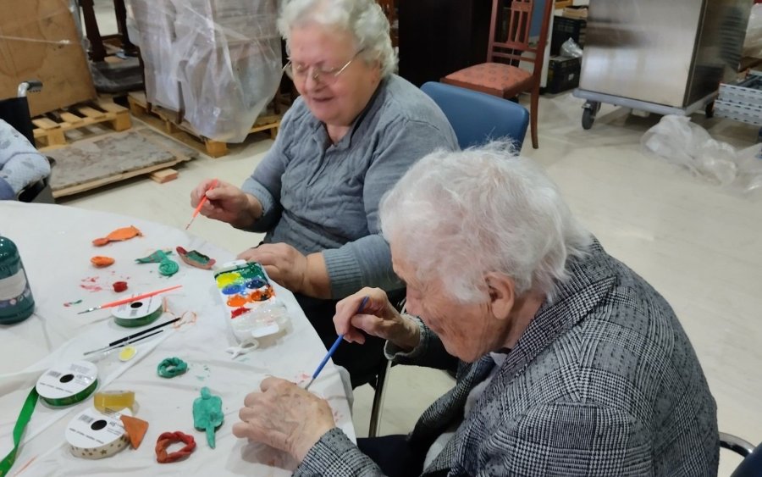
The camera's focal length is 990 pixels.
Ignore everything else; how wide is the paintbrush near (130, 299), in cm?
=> 0.8 cm
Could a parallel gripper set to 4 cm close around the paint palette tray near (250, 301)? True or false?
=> False
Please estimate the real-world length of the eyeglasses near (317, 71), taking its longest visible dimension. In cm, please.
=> 14.2 cm
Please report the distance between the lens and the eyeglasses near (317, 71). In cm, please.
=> 171.0 cm
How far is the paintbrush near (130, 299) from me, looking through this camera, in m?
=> 1.518 m
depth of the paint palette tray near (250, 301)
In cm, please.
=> 150.0 cm
